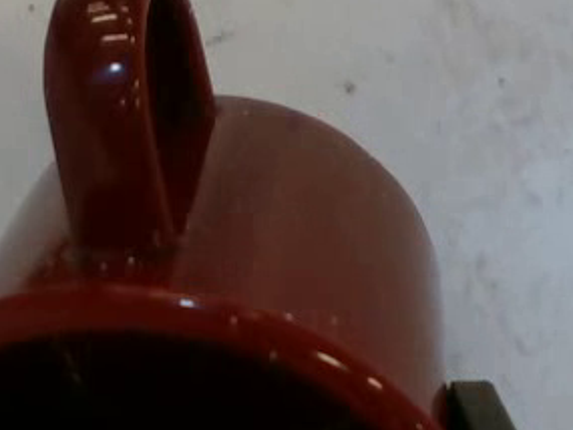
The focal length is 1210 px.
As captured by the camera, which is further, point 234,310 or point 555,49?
point 555,49

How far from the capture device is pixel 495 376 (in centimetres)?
28.0

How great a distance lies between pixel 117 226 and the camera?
0.448ft

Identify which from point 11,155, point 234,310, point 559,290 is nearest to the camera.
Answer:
point 234,310

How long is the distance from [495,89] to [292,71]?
5.0cm

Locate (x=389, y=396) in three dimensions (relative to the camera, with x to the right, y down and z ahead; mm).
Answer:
(11, 20, 135)

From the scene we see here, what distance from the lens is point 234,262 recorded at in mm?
140

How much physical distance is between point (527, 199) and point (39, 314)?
7.12 inches

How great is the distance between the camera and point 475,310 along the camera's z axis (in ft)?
0.933

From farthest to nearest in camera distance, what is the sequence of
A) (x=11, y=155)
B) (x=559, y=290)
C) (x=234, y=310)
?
(x=11, y=155)
(x=559, y=290)
(x=234, y=310)

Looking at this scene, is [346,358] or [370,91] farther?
[370,91]

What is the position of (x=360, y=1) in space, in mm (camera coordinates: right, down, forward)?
(18, -53, 306)

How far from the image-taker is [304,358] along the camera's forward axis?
13.2 cm

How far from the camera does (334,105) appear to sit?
0.301 meters

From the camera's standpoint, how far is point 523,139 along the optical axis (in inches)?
11.49

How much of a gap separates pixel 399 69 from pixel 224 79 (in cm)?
4.4

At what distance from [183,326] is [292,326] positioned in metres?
0.012

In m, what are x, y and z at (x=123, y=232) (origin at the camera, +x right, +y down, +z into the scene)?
(-0.018, 0.002, 0.137)

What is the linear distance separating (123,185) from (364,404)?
0.119 feet

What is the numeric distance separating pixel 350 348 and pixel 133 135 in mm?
34

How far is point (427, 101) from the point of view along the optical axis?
0.298 metres

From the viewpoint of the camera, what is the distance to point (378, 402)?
0.134 meters
